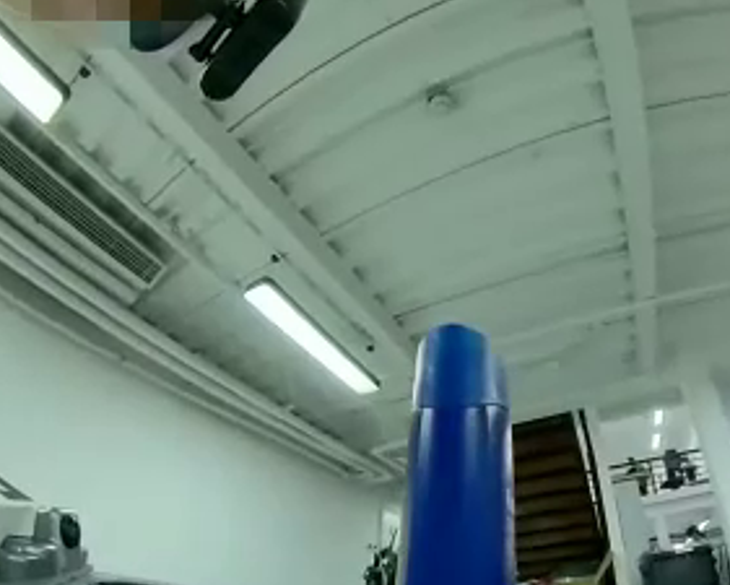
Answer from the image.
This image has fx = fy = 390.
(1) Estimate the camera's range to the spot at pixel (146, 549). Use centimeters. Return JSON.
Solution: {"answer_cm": 214.5}
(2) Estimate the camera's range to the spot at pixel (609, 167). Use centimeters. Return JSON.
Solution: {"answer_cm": 174.3}
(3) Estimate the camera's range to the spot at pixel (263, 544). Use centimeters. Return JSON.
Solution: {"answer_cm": 283.1}
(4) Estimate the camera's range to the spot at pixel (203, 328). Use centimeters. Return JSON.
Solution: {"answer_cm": 292.5}
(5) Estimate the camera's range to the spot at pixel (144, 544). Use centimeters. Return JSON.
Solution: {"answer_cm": 215.3}
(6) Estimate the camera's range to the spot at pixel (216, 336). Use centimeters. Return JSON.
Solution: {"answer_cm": 297.7}
